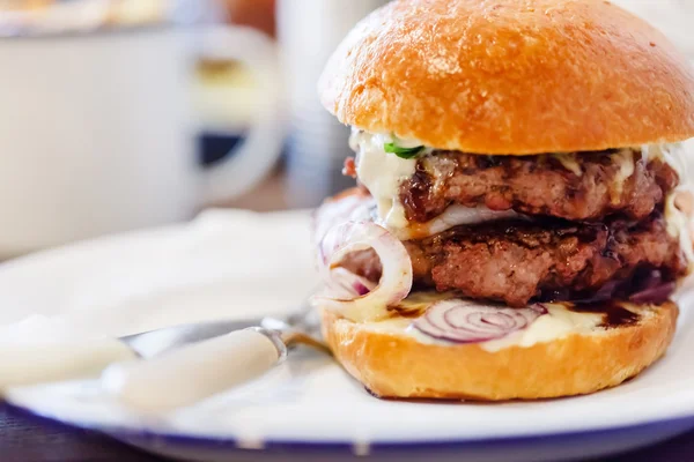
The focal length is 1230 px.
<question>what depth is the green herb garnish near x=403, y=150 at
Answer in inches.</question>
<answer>Somewhere near 14.7 inches.</answer>
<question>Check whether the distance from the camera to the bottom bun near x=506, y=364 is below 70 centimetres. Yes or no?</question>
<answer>Yes</answer>
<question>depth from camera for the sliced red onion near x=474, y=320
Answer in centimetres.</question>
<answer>Somewhere near 36.5 centimetres.</answer>
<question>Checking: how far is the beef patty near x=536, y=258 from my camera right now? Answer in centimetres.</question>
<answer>Close to 37.0 centimetres.</answer>
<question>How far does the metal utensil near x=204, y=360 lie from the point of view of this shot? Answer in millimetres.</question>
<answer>It's roughly 340 millimetres from the lens.</answer>
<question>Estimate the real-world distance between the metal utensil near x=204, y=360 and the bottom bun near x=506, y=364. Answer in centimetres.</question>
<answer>I get 8.8 centimetres.</answer>
